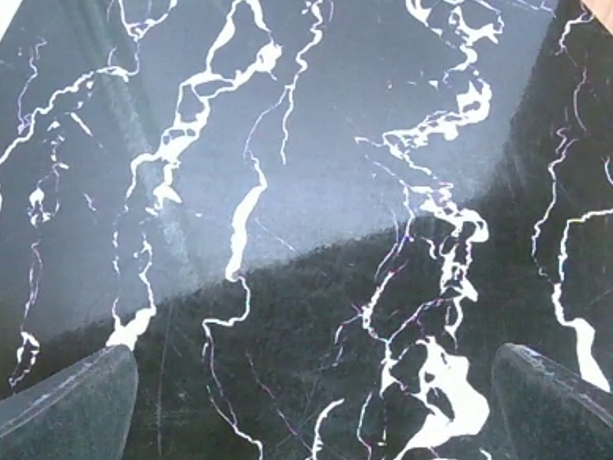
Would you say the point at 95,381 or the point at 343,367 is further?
the point at 343,367

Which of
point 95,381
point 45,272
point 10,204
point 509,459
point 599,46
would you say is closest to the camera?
point 95,381

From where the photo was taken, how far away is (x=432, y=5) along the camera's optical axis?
0.346 metres

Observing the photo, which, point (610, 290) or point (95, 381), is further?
point (610, 290)

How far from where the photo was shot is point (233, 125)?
0.984 feet

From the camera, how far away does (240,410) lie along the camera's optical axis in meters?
0.220

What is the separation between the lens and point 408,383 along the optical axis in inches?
8.82

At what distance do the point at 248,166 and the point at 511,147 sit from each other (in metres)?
0.121

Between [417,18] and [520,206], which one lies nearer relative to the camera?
[520,206]

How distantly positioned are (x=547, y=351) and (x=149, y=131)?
0.203 m

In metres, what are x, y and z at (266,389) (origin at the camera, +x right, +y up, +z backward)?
(-0.015, -0.059, -0.225)

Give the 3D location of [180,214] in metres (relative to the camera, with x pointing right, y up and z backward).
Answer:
(-0.054, 0.006, -0.271)

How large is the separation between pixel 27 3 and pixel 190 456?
10.80 inches

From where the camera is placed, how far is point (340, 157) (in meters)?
0.286

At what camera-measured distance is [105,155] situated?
292 millimetres

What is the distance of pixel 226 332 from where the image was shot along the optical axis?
239 mm

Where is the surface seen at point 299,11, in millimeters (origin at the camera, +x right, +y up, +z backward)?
(-4, 117, -345)

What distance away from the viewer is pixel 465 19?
0.338 m

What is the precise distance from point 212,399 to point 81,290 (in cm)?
7.4

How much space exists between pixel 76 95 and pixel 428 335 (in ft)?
0.687

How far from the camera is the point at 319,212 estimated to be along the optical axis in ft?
0.883

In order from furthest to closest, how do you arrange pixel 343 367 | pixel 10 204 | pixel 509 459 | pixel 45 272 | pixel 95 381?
pixel 10 204, pixel 45 272, pixel 343 367, pixel 509 459, pixel 95 381

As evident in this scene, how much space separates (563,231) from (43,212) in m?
0.225
